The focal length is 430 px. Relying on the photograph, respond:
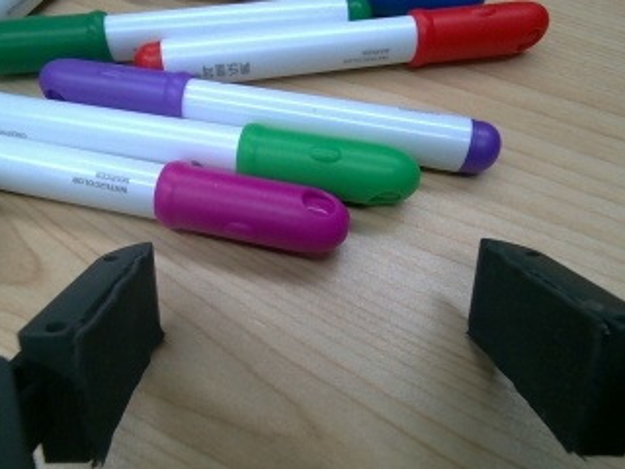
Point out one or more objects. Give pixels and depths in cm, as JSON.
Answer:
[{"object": "magenta-capped marker", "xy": [247, 206], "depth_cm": 10.1}]

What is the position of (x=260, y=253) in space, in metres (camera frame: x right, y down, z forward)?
(-0.014, 0.005, 0.114)

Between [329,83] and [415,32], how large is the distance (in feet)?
0.10

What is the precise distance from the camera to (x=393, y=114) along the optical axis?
11.9 cm

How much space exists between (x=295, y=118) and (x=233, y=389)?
0.238 feet

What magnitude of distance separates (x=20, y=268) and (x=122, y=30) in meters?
0.08

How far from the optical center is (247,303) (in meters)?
0.11

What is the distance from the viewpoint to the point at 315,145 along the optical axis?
0.357ft

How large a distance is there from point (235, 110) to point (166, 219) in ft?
0.12

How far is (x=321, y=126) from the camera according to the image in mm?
118

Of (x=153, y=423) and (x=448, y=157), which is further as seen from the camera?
(x=448, y=157)

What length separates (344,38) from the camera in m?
0.13

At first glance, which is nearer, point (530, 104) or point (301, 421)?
point (301, 421)

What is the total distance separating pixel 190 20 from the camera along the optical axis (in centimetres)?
13.5

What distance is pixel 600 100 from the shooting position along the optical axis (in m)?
0.15

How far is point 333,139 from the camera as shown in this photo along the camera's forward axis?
4.36 inches

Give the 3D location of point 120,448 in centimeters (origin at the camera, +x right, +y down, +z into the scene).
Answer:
(-4.2, 4.7, 8.9)

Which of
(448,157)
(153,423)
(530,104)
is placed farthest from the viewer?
(530,104)
